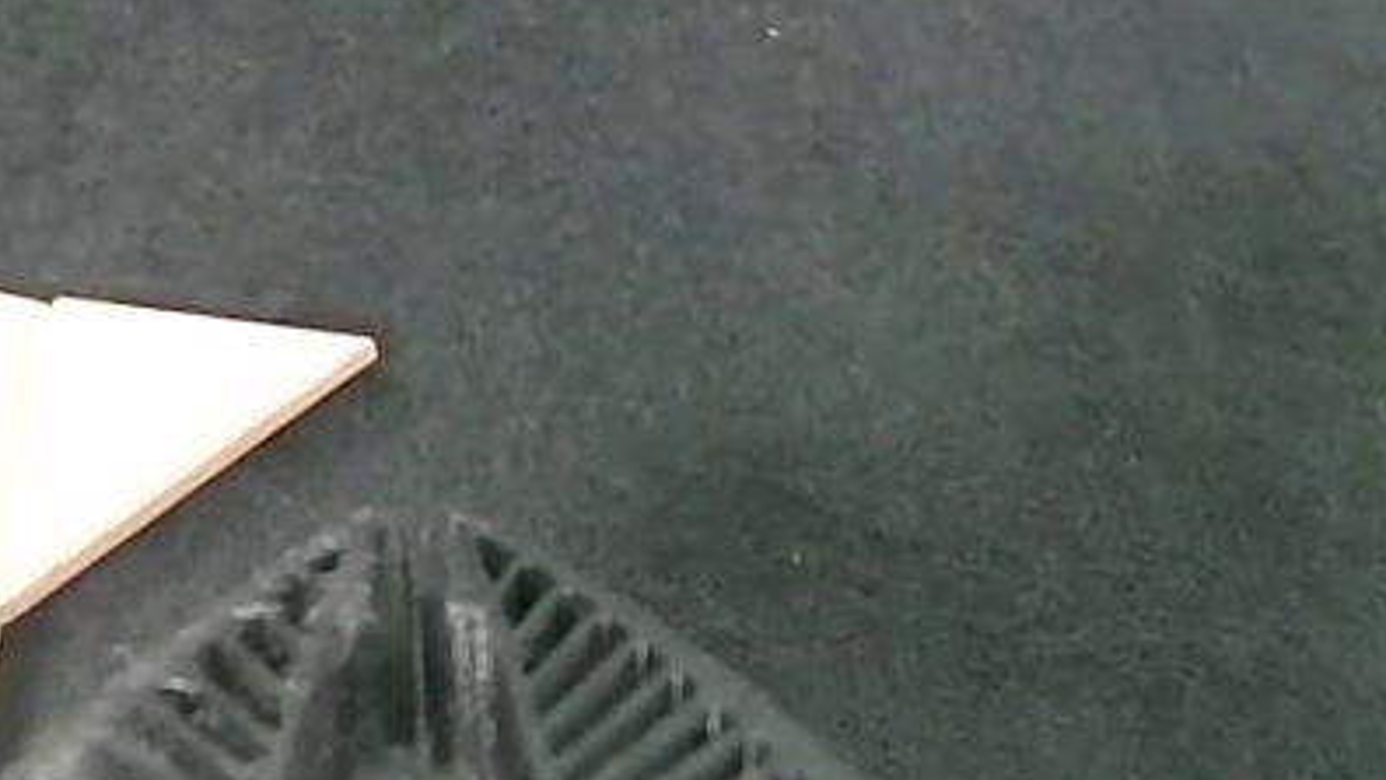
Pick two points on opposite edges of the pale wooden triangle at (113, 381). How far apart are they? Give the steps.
Real size ≈ 2.5 cm
Edge pixels: (56, 302), (191, 490)
Size in the image = sqrt((191 - 56)^2 + (490 - 302)^2) = 231 px
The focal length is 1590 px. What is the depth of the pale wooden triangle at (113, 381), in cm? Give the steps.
Distance = focal length * real size / size in the image = 1590 * 2.5 / 231 = 17.2 cm
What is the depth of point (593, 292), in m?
0.188
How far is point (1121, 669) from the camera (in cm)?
18.3
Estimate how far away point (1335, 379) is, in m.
0.196
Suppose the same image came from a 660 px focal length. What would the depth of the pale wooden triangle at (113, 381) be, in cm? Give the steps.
Distance = focal length * real size / size in the image = 660 * 2.5 / 231 = 7.1 cm
